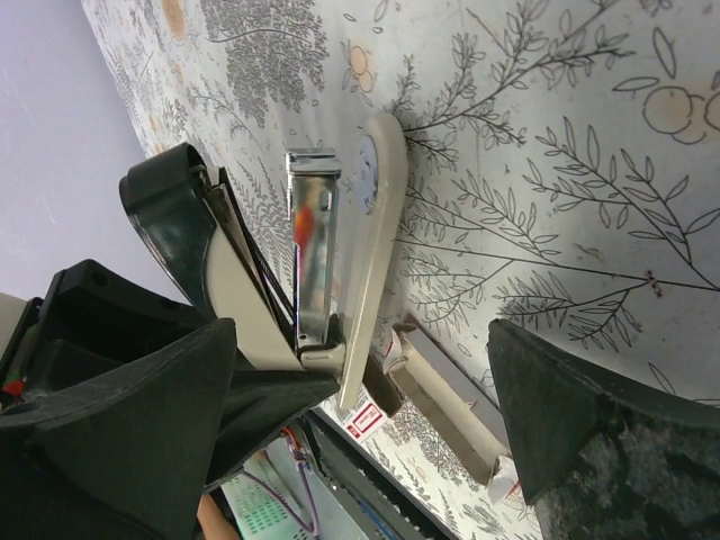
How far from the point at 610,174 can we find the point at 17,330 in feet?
0.679

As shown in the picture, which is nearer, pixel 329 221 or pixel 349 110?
pixel 329 221

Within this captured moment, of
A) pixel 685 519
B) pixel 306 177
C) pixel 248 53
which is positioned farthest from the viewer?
pixel 248 53

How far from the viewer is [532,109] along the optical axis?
11.1 centimetres

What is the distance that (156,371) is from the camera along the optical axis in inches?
3.75

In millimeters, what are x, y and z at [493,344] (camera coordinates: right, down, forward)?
(43, 23, 145)

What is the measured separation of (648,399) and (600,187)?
5.1 centimetres

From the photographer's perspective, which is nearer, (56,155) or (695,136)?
(695,136)

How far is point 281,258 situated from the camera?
320mm

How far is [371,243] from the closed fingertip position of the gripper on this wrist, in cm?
3.3

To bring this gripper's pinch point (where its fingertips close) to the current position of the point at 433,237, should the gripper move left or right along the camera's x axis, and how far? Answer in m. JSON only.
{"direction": "right", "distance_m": 0.027}

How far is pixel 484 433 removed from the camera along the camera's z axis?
192mm

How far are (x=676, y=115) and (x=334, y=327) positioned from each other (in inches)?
6.12

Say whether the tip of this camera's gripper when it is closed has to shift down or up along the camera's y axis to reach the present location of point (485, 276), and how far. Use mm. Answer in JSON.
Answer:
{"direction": "up", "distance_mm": 18}

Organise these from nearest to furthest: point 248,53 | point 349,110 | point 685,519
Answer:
point 685,519, point 349,110, point 248,53

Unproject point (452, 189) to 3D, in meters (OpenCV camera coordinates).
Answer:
(0.029, -0.028, 0.146)

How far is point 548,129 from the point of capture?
10.9 cm

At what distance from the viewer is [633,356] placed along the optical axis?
11.6 centimetres

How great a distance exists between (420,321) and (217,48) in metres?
0.200

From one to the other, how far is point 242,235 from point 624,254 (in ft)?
0.396

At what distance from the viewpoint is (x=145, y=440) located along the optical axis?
0.088m

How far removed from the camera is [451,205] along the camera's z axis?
15.0 centimetres

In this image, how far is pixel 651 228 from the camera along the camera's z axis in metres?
0.099

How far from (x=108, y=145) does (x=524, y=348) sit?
2.331 feet

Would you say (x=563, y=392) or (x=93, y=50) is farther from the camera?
(x=93, y=50)

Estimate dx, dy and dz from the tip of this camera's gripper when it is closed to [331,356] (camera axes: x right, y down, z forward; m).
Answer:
(-0.014, 0.018, 0.052)

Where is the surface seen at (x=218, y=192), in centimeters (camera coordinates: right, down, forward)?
(-4.9, -2.8, 14.8)
